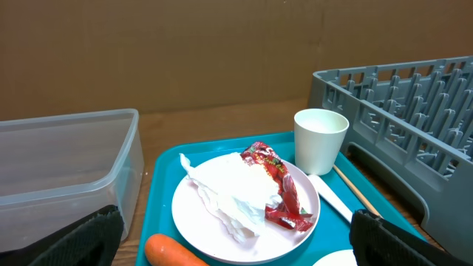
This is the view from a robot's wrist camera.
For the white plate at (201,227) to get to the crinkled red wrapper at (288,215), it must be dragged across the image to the right.
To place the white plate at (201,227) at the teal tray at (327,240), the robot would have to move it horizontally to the right in the image.
